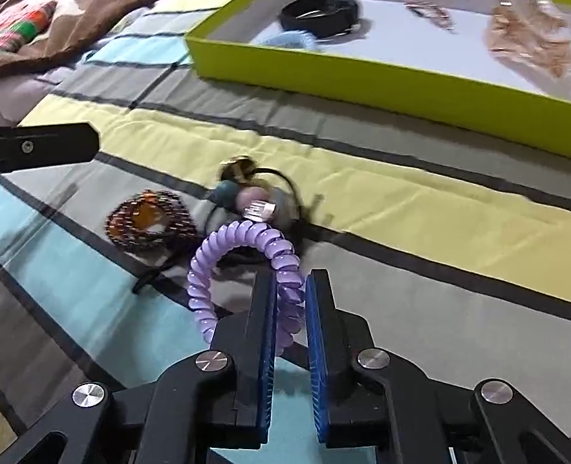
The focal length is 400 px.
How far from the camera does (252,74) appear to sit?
24.1cm

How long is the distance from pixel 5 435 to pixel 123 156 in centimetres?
18.3

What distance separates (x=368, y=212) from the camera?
0.571 ft

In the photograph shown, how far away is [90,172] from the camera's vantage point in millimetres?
238

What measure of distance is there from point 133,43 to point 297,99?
234 millimetres

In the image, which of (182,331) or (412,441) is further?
(182,331)

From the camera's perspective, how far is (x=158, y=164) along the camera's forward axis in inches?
8.93

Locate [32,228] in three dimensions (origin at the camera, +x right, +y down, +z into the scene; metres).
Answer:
(-0.164, 0.002, 0.221)

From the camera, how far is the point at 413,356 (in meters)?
0.13

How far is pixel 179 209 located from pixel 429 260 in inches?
4.67

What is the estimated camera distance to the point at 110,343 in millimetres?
162

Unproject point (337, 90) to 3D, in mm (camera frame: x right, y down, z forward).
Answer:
(30, -79, 215)

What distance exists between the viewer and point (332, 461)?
0.12 m

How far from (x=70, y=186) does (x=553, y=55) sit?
312 mm

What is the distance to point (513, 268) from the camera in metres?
0.14

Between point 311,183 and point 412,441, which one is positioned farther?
point 311,183

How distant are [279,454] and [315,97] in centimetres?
19.2

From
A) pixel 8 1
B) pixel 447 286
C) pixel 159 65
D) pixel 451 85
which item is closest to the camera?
pixel 447 286

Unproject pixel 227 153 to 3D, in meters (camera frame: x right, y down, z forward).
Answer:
(-0.032, -0.043, 0.218)

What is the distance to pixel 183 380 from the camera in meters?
0.08

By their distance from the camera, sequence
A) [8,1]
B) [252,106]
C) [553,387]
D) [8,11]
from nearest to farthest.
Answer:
[553,387] < [252,106] < [8,11] < [8,1]

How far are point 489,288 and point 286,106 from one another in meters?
0.15

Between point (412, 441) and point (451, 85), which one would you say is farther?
point (451, 85)
